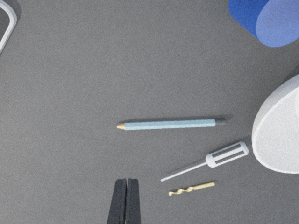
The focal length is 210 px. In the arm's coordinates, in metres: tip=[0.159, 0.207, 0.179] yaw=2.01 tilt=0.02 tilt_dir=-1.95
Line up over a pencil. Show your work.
Pencil: at (173, 124)
Spot straight below the gripper: (137, 69)
Offset right in the image ≈ 0.039 m
Offset up in the image ≈ -0.065 m
Image right, in the arm's axes = (cos(yaw), sin(yaw)) = (cos(2.01), sin(2.01)) = (-0.425, 0.905)
Image up, in the arm's axes = (-sin(yaw), cos(yaw)) = (-0.905, -0.425)
Move = offset right × image right + offset up × image up = 0.039 × (-0.425, 0.905) + (-0.065) × (-0.905, -0.425) = (0.042, 0.063) m
New position = tip + move = (0.159, 0.207) + (0.042, 0.063) = (0.201, 0.270) m
Length of the move = √(0.042² + 0.063²) = 0.076 m
Already lined up (within 0.02 m)? 0.076 ≥ 0.02, so no
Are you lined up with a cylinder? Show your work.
Cylinder: at (268, 19)
Spot straight below the gripper: (137, 69)
Offset right in the image ≈ 0.082 m
Offset up in the image ≈ 0.060 m
Image right, in the arm's axes = (cos(yaw), sin(yaw)) = (cos(2.01), sin(2.01)) = (-0.425, 0.905)
Image up, in the arm's axes = (-sin(yaw), cos(yaw)) = (-0.905, -0.425)
Move = offset right × image right + offset up × image up = 0.082 × (-0.425, 0.905) + 0.060 × (-0.905, -0.425) = (-0.089, 0.049) m
New position = tip + move = (0.159, 0.207) + (-0.089, 0.049) = (0.070, 0.256) m
Length of the move = √((-0.089)² + 0.049²) = 0.102 m
Lined up (within 0.02 m)? 0.102 ≥ 0.02, so no
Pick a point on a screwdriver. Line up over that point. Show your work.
Screwdriver: at (220, 157)
Spot straight below the gripper: (137, 69)
Offset right in the image ≈ 0.100 m
Offset up in the image ≈ -0.114 m
Image right, in the arm's axes = (cos(yaw), sin(yaw)) = (cos(2.01), sin(2.01)) = (-0.425, 0.905)
Image up, in the arm's axes = (-sin(yaw), cos(yaw)) = (-0.905, -0.425)
Move = offset right × image right + offset up × image up = 0.100 × (-0.425, 0.905) + (-0.114) × (-0.905, -0.425) = (0.061, 0.139) m
New position = tip + move = (0.159, 0.207) + (0.061, 0.139) = (0.220, 0.346) m
Length of the move = √(0.061² + 0.139²) = 0.152 m
Already lined up (within 0.02 m)? 0.152 ≥ 0.02, so no
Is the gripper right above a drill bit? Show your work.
Drill bit: at (193, 188)
Spot straight below the gripper: (137, 69)
Offset right in the image ≈ 0.079 m
Offset up in the image ≈ -0.197 m
Image right, in the arm's axes = (cos(yaw), sin(yaw)) = (cos(2.01), sin(2.01)) = (-0.425, 0.905)
Image up, in the arm's axes = (-sin(yaw), cos(yaw)) = (-0.905, -0.425)
Move = offset right × image right + offset up × image up = 0.079 × (-0.425, 0.905) + (-0.197) × (-0.905, -0.425) = (0.145, 0.155) m
New position = tip + move = (0.159, 0.207) + (0.145, 0.155) = (0.304, 0.362) m
Length of the move = √(0.145² + 0.155²) = 0.212 m
Lined up (within 0.02 m)? 0.212 ≥ 0.02, so no
